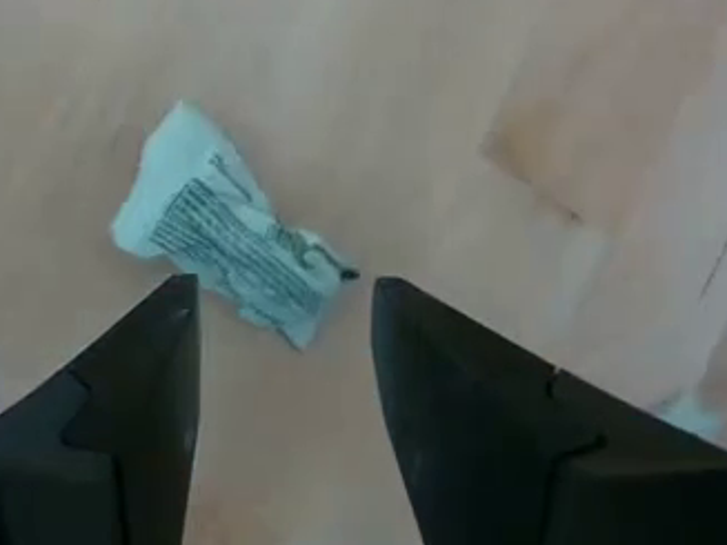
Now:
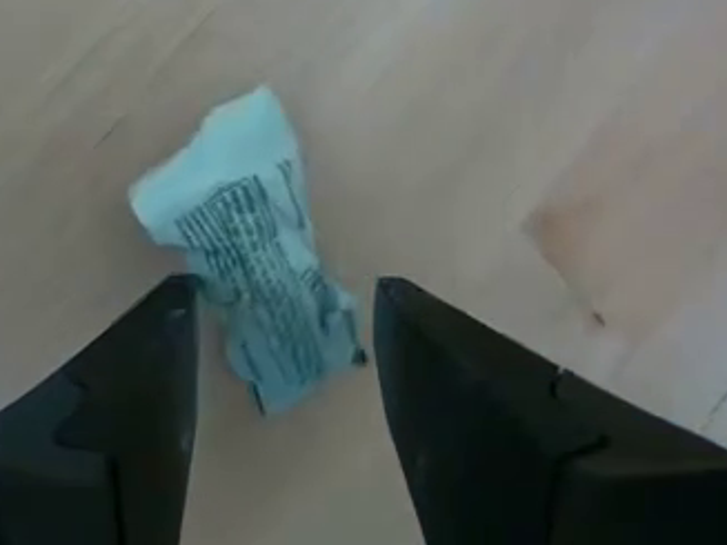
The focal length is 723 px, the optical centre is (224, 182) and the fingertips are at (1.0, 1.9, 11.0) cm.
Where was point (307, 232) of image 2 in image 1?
[259, 201]
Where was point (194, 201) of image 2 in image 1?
[157, 217]
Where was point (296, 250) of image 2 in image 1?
[253, 218]
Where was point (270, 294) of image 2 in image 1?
[247, 260]
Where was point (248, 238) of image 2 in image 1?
[211, 226]
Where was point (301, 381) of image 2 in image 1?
[308, 311]
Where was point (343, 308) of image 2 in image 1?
[313, 245]
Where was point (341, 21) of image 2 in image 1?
[271, 17]
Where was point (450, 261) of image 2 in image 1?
[418, 193]
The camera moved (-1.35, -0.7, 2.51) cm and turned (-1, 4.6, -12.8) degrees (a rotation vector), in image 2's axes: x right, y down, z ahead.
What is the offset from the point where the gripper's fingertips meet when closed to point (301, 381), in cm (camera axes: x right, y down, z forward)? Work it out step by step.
Match in image 1: (308, 311)
Lens distortion: small
Corrected for the turn = (308, 311) rotated by (1, -4.6, 12.8) degrees = (221, 306)
Parallax in x = 221 - 301 = -80 px
Pixels from centre = 221 - 224 = -3 px
Depth = (focal length * move right - pixels from centre * move ahead) / parallax = (723 * (-1.35) - (-3) * 2.51) / (-80) = (-976.05 - (-7.53)) / (-80) = -968.52 / (-80) = 12.1 cm
Right of the camera = (x - centre x) * depth / focal length = (301 - 224) * 12.1 / 723 = 1.3 cm
Down from the camera = (y - centre y) * depth / focal length = (381 - 182) * 12.1 / 723 = 3.3 cm
Offset = (right, down, depth) - fingertips = (1.3, 3.3, 12.1) - (1.0, 1.9, 11.0) = (0.3, 1.4, 1.1) cm
Is that point where the fingertips would close? maybe
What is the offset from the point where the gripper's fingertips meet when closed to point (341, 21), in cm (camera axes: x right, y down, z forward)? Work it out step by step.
Match in image 1: (271, 17)
Lens distortion: small
Corrected for the turn = (271, 17) rotated by (1, -4.6, 12.8) degrees = (250, 13)
Parallax in x = 250 - 341 = -91 px
Pixels from centre = 250 - 224 = 26 px
Depth = (focal length * move right - pixels from centre * move ahead) / parallax = (723 * (-1.35) - 26 * 2.51) / (-91) = (-976.05 - 65.26) / (-91) = -1041.31 / (-91) = 11.4 cm
Right of the camera = (x - centre x) * depth / focal length = (341 - 224) * 11.4 / 723 = 1.8 cm
Down from the camera = (y - centre y) * depth / focal length = (21 - 182) * 11.4 / 723 = -2.5 cm
Offset = (right, down, depth) - fingertips = (1.8, -2.5, 11.4) - (1.0, 1.9, 11.0) = (0.8, -4.4, 0.4) cm
Is that point where the fingertips would close? no
